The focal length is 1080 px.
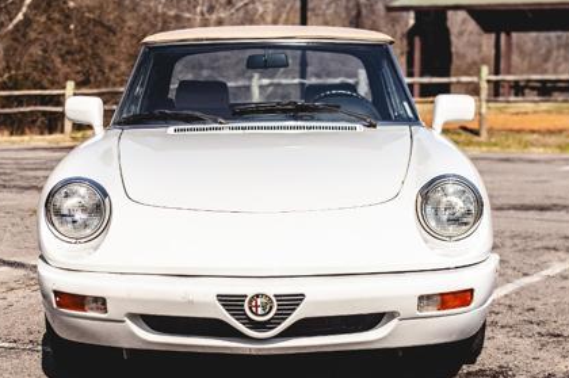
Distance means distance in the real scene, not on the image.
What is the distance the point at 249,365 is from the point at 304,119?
115 centimetres

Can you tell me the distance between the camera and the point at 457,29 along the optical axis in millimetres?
79940

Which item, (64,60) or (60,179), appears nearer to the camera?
(60,179)

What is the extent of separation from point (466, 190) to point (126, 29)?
28.5m

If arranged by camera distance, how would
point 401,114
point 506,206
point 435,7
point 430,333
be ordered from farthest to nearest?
point 435,7 → point 506,206 → point 401,114 → point 430,333

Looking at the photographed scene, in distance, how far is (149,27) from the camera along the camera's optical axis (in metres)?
34.3

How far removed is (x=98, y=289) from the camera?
12.6 ft

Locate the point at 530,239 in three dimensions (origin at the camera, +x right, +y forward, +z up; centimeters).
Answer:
(196, 865, -40)

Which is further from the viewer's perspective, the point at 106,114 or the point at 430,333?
the point at 106,114

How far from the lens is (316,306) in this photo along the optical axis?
3739 mm

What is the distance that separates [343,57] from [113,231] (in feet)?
6.74

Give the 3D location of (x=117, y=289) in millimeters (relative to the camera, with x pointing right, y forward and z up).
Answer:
(-592, 3802, -354)

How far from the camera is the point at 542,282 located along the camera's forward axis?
6.77 m

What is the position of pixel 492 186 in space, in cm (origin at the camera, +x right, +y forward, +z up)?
(252, 1317, 3)

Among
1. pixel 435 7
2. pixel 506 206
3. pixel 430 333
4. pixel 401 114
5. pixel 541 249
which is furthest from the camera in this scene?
pixel 435 7

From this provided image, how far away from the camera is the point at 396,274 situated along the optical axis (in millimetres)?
3833

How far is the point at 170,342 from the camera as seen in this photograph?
383 centimetres

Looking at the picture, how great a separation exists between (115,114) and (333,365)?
1.60 meters

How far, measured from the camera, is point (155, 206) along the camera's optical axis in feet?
13.1

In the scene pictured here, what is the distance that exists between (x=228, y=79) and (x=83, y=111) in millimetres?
1110

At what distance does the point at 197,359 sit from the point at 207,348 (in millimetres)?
862

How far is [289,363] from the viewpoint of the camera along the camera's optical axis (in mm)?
4614

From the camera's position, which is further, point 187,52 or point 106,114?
point 106,114
